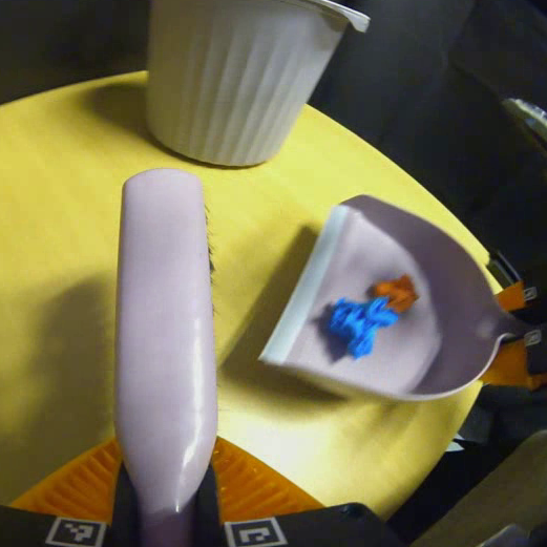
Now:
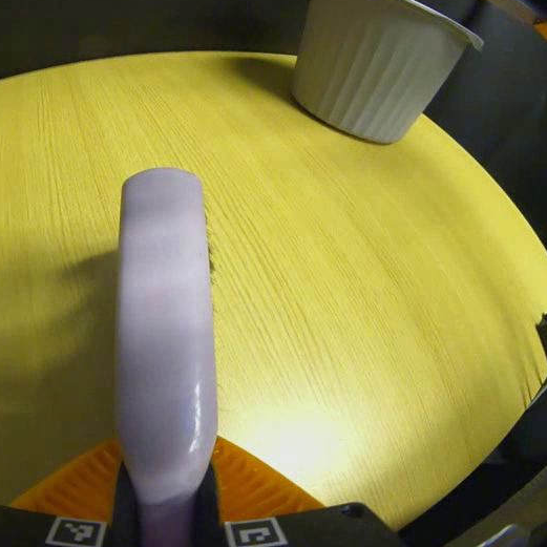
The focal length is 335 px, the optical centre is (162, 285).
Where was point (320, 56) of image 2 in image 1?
[169, 76]
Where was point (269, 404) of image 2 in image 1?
hidden
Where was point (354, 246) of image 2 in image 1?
[222, 321]
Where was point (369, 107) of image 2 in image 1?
[232, 126]
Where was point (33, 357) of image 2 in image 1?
out of view
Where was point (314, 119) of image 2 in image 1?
[173, 154]
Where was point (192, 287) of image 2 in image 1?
moved
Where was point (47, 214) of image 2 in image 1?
out of view
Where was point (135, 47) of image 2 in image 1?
out of view
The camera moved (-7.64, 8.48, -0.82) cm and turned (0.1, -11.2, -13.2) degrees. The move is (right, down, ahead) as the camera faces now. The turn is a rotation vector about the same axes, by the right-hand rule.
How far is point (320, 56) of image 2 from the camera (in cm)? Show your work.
Same point in image 1: (169, 76)
Lens distortion: too large to triangulate
Depth by eye ≈ 27.7 cm
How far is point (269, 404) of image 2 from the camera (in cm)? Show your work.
Same point in image 1: hidden, so can't triangulate
Depth by eye ≈ 18.6 cm
